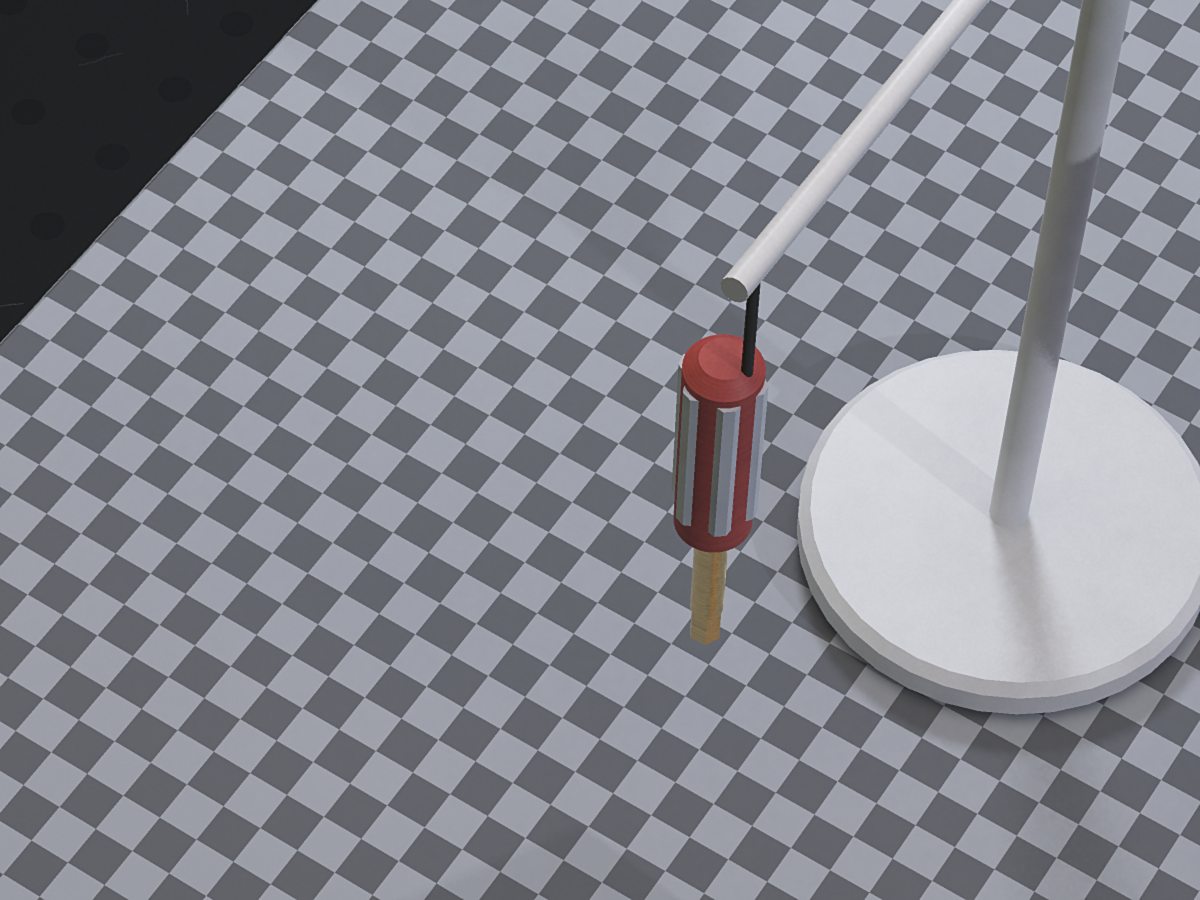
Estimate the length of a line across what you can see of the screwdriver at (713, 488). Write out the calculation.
Physical span ≈ 1.7 cm
Edges: (672, 487), (758, 491)
Span in the image = √((758 - 672)² + (491 - 487)²) = 86 px
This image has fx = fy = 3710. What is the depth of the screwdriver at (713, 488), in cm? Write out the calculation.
Distance from the camera = focal length · physical span / span in the image = 3710 · 1.7 / 86 = 73.3 cm
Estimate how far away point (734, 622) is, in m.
0.984
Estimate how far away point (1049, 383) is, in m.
0.933
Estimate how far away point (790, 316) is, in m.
1.042
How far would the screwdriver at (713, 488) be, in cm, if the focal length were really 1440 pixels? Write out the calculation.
Distance from the camera = focal length · physical span / span in the image = 1440 · 1.7 / 86 = 28.5 cm
